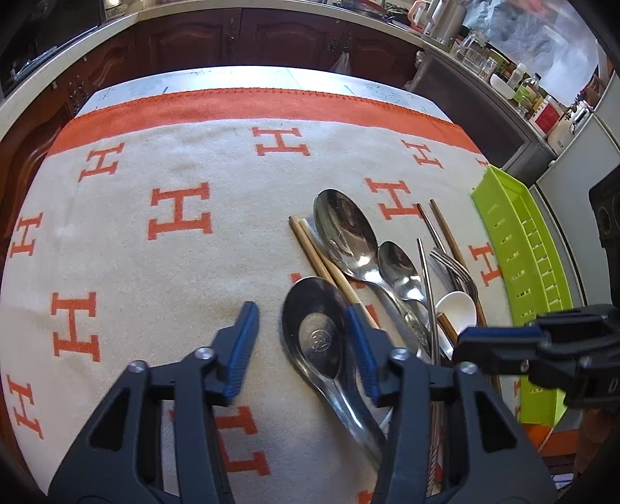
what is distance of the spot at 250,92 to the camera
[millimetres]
Around 241 millimetres
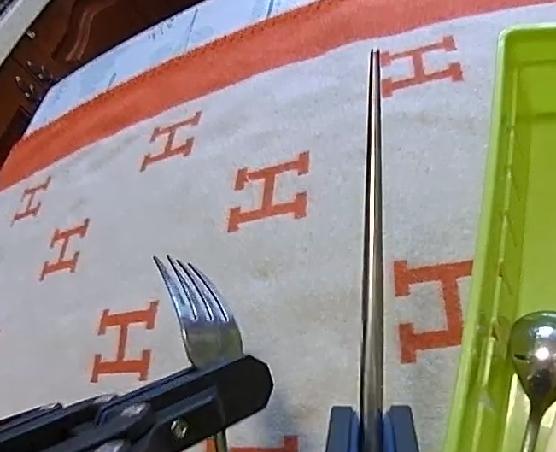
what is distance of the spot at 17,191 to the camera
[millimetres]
Around 475 millimetres
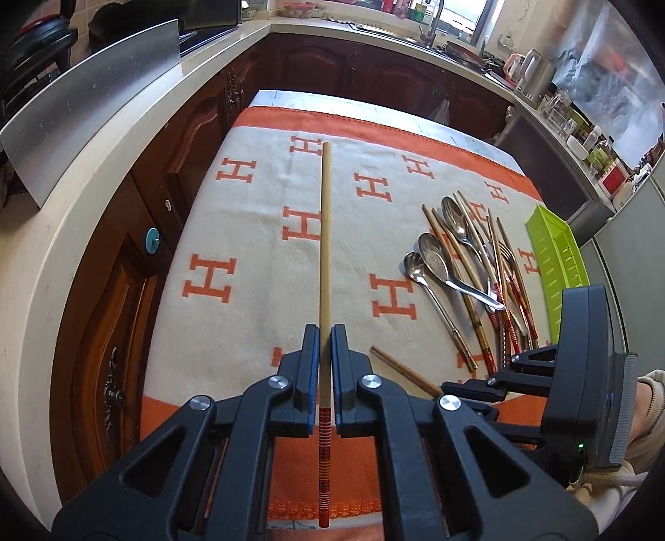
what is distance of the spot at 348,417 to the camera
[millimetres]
Around 69 millimetres
